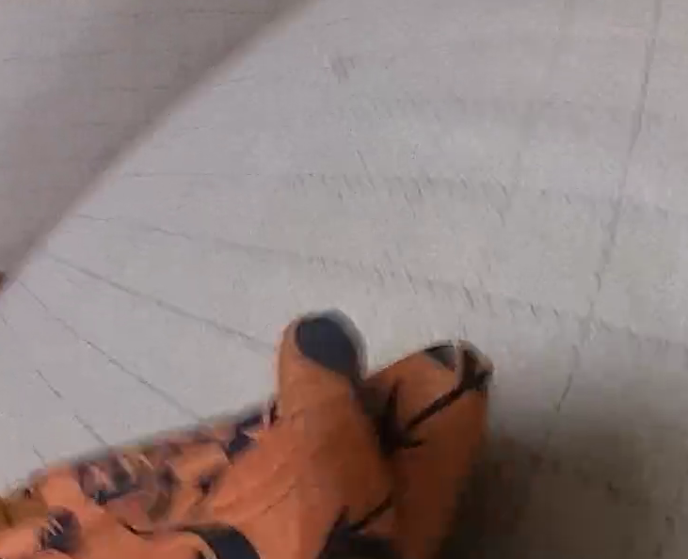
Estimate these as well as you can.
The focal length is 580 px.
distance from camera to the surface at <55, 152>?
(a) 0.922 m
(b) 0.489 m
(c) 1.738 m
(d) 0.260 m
b
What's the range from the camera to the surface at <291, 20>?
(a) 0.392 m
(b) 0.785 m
a
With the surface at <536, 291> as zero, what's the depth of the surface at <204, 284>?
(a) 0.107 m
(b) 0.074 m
a
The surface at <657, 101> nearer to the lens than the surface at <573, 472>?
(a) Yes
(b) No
b
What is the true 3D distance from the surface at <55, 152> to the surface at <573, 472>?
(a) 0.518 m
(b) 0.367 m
a
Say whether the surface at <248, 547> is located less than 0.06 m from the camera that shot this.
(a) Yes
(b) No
b
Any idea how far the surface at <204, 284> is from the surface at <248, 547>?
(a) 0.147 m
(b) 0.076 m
a
